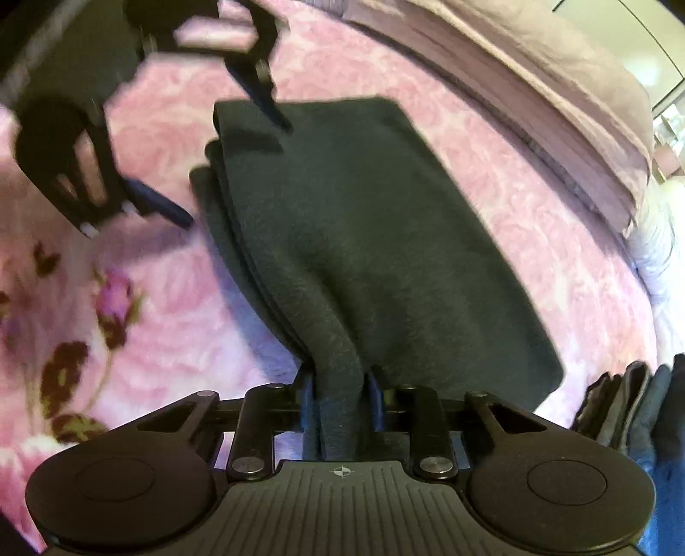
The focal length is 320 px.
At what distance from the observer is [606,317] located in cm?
35.1

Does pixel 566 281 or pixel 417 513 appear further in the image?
pixel 566 281

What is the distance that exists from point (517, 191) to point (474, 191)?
97 mm

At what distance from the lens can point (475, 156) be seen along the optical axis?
359mm

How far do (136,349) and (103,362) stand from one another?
2.2cm

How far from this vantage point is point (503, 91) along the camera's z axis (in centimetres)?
42.5

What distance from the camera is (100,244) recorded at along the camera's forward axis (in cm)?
16.2

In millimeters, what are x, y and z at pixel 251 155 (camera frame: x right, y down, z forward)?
(-50, -84, 171)

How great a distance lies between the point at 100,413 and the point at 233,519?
143 mm

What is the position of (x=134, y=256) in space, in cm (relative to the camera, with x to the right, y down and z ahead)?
(-12.4, -2.6, 16.8)

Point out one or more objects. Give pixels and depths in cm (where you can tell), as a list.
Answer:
- folded mauve quilt (534,94): 39.0 cm
- pink flowered bedspread (128,342): 15.0 cm
- dark grey fleece garment (385,239)

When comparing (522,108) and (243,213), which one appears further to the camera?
(522,108)

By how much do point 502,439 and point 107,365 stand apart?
18.1cm

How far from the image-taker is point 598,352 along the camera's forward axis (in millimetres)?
313

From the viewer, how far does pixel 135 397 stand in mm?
142

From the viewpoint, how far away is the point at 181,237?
184mm

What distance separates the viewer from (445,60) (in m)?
0.446

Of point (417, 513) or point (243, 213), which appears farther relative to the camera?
point (243, 213)
